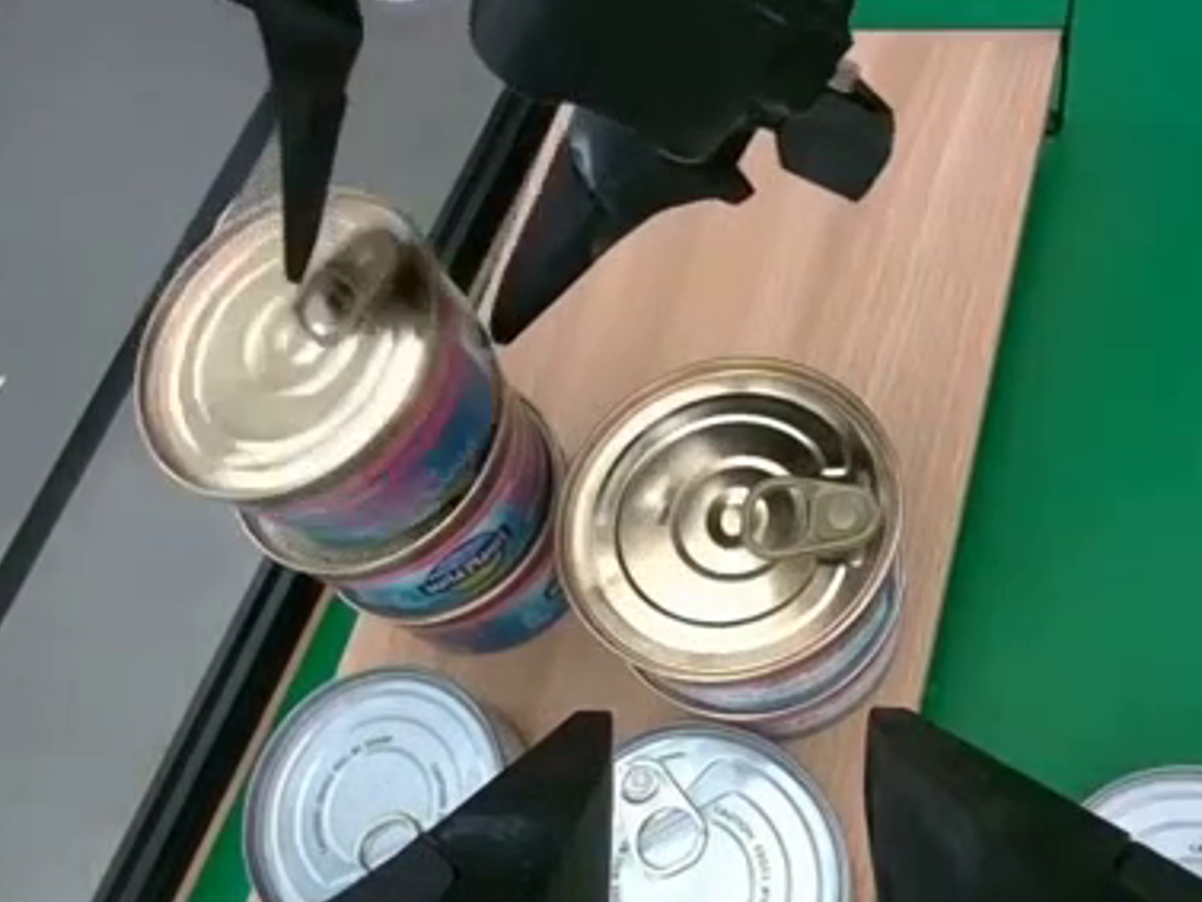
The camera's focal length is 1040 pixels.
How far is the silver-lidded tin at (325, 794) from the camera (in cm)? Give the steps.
Actual size ≈ 8.2 cm
Endpoints: (246, 854), (462, 691)
Size in the image = √((462 − 246)² + (854 − 691)²) = 271 px
Distance from the camera = focal length × actual size / size in the image = 1040 × 8.2 / 271 = 31.5 cm
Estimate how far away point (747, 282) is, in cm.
37.7
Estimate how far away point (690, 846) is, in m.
0.277
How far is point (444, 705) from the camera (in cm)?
31.6
